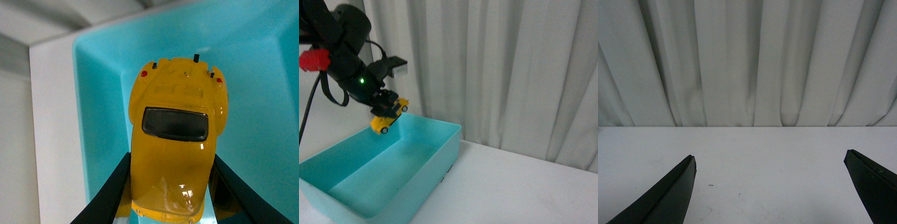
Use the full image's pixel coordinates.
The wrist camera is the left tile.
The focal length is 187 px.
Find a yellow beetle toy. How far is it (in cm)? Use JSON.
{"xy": [173, 135], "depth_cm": 7.4}
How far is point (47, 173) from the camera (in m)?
0.31
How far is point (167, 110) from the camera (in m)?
0.07
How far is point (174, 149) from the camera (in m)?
0.07
